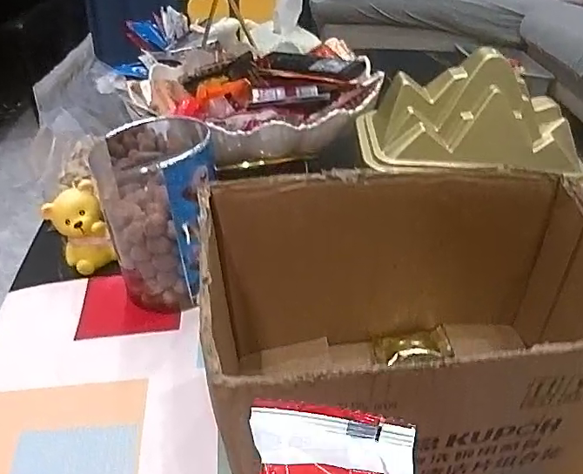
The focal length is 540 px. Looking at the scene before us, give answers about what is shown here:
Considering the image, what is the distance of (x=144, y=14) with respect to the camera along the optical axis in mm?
2397

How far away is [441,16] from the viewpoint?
179.5 centimetres

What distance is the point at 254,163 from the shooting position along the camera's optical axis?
51.4 centimetres

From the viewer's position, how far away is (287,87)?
0.538 metres

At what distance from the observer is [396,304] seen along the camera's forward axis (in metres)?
0.379

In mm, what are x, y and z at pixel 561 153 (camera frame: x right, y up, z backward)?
(231, 85, -427)

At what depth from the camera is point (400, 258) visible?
1.163 ft

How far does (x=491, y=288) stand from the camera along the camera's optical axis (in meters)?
0.380

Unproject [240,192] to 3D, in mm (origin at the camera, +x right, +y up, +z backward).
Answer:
(-29, 26, -312)

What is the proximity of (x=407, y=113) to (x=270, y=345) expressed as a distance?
22.2 centimetres

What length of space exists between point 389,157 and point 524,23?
166.6cm

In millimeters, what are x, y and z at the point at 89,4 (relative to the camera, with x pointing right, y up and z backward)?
(-975, 1192, -2336)

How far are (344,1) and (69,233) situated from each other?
5.359 feet

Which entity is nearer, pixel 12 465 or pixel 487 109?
pixel 12 465

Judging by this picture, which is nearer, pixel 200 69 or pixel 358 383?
pixel 358 383

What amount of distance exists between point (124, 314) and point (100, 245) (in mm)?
86

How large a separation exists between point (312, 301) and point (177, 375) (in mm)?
121

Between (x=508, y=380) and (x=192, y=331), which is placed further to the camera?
(x=192, y=331)

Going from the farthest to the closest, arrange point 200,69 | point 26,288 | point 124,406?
1. point 200,69
2. point 26,288
3. point 124,406

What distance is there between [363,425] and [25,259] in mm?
514

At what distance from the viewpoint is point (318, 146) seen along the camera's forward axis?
52.6 centimetres

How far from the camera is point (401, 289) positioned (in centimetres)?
37.2

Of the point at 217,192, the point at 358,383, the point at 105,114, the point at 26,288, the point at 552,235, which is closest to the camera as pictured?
the point at 358,383
